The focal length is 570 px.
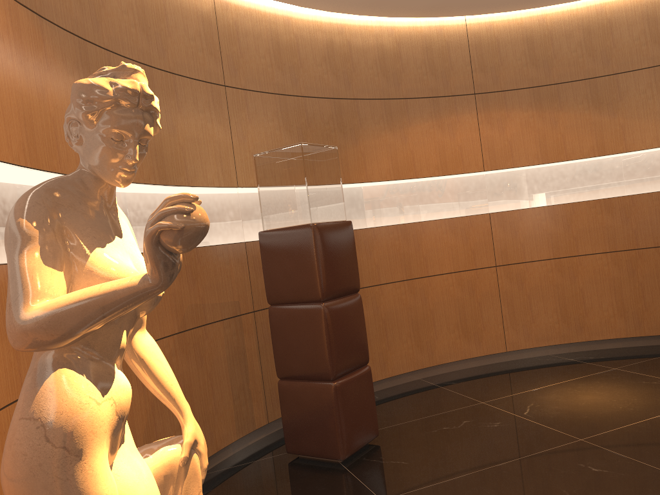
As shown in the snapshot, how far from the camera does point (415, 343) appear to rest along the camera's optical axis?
17.2ft

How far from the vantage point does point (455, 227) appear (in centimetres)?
542

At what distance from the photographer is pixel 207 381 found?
3724 millimetres

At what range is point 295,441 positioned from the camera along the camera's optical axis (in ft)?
12.0

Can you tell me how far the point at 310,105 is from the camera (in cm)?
480

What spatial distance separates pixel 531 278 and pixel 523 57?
2136 millimetres

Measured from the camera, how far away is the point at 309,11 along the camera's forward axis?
15.9 feet

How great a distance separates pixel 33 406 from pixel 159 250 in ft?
1.35

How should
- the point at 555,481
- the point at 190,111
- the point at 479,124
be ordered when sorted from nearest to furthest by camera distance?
1. the point at 555,481
2. the point at 190,111
3. the point at 479,124

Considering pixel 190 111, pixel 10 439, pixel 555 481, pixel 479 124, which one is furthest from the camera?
pixel 479 124

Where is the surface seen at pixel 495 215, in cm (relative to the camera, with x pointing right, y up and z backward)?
(159, 31, -549)

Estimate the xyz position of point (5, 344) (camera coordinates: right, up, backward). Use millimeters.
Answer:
(-1199, -358, -2112)

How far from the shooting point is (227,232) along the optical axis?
13.3ft

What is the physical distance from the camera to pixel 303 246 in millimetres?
3506

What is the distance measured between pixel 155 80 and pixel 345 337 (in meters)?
2.00

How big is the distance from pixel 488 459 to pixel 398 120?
309 centimetres

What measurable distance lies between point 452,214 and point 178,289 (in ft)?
9.40

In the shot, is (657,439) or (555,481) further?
(657,439)

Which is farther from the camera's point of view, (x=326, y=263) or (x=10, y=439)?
(x=326, y=263)

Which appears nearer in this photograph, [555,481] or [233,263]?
[555,481]

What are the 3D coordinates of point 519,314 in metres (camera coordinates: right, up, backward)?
(1.83, -0.64, -5.52)

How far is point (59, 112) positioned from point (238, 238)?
164cm

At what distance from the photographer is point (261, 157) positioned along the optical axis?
3.69 metres
